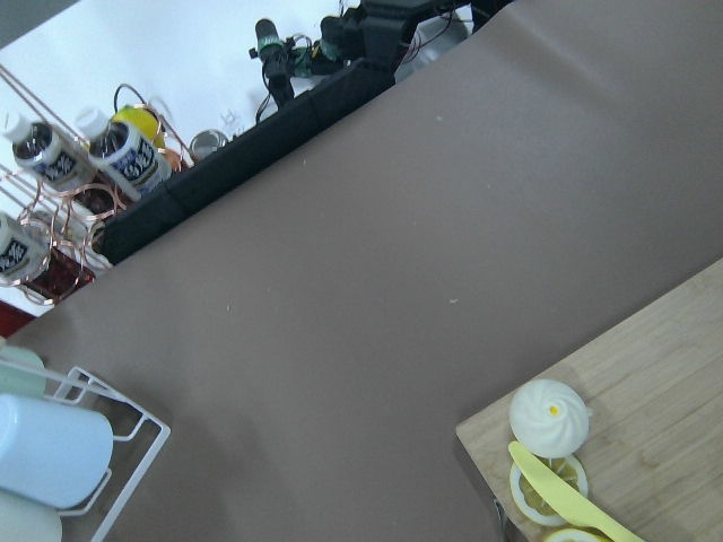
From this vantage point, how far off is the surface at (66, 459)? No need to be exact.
0.39 m
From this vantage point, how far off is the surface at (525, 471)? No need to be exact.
0.41 m
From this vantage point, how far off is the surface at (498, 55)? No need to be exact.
0.62 m
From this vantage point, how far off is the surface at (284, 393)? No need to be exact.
0.50 m
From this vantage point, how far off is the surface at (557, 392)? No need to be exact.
0.40 m
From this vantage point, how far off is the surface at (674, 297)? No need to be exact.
0.45 m
